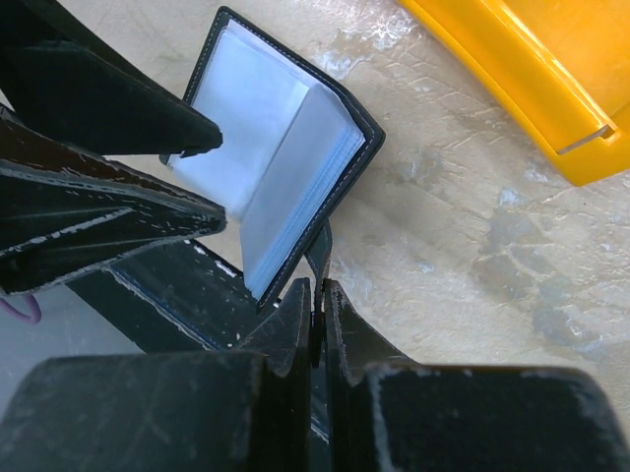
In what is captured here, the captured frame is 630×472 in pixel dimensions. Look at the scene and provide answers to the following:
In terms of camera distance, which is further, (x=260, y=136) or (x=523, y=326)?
(x=260, y=136)

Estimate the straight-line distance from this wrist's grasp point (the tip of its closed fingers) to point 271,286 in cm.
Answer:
3.6

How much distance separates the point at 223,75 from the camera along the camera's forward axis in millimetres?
217

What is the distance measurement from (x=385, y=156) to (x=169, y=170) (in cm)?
14.9

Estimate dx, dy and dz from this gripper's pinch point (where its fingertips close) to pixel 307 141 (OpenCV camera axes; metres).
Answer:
(-0.006, -0.065, 0.033)

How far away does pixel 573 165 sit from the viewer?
13.9 centimetres

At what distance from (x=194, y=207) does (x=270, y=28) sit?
0.13 metres

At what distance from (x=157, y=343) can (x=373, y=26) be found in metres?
0.27

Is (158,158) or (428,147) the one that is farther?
(158,158)

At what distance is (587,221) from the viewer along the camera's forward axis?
17.2 cm

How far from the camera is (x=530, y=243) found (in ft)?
0.60

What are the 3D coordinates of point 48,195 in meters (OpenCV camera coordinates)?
(-0.084, -0.014, 0.118)

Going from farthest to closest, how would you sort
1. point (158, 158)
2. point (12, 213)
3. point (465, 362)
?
point (158, 158) > point (465, 362) > point (12, 213)

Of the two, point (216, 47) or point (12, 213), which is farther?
point (216, 47)

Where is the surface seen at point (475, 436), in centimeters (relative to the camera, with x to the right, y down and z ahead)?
(1.2, 1.5, 3.0)

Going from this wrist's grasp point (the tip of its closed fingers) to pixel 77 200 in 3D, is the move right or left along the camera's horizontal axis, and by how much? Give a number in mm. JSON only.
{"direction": "left", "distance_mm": 77}

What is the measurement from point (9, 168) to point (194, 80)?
0.499ft

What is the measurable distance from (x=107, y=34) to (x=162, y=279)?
0.17 metres

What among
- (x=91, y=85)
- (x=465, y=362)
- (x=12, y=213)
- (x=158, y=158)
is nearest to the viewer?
(x=12, y=213)

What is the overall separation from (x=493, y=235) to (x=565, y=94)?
76 mm

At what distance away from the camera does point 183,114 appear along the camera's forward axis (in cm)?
16.0

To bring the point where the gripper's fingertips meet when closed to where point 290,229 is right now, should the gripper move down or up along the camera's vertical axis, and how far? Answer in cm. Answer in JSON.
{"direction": "up", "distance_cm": 2.3}

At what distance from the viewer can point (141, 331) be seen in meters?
0.30

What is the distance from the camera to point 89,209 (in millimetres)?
127

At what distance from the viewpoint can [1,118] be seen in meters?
0.10

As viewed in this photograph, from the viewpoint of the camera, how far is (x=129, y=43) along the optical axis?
251 millimetres

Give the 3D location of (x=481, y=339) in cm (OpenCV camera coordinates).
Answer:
(8.4, 5.2, 20.4)
